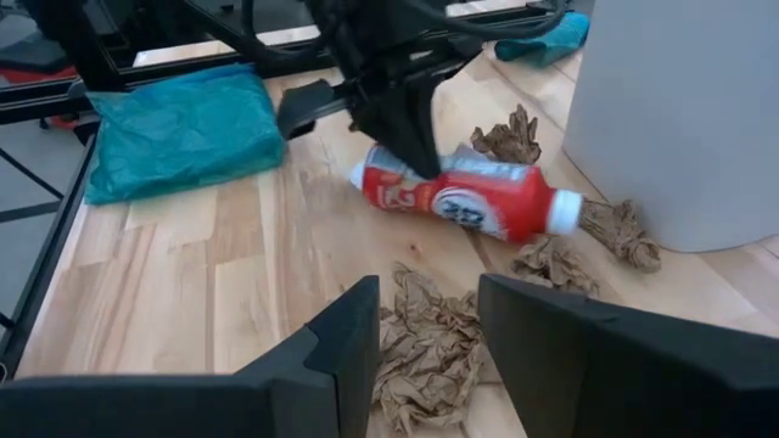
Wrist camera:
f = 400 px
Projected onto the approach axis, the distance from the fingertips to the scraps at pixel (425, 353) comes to 11 centimetres.
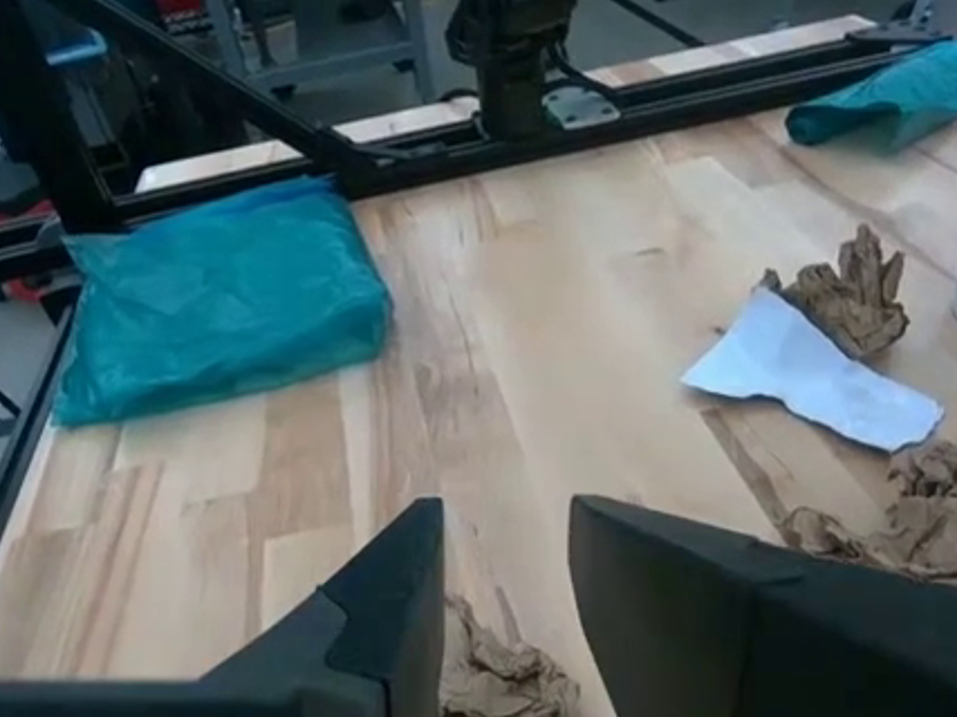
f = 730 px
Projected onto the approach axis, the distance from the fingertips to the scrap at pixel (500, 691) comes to 10 centimetres.
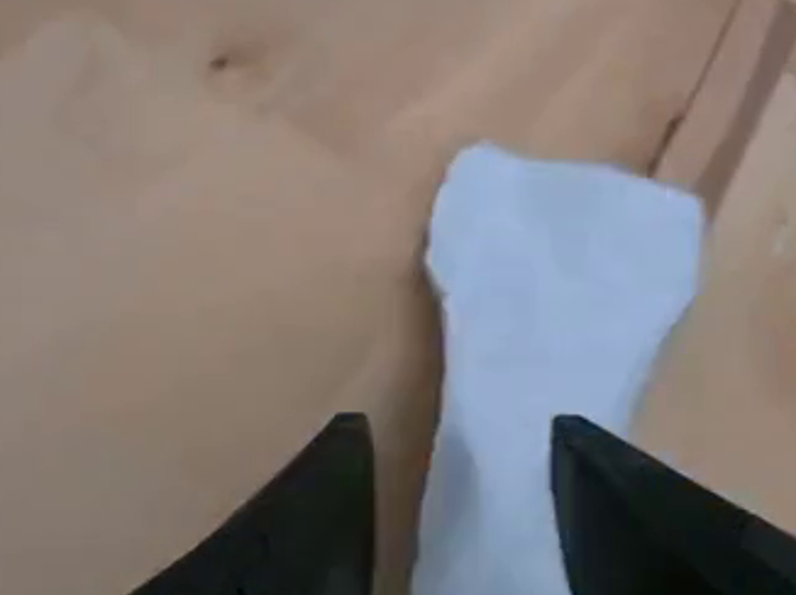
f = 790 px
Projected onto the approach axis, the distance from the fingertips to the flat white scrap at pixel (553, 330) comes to 4 centimetres.
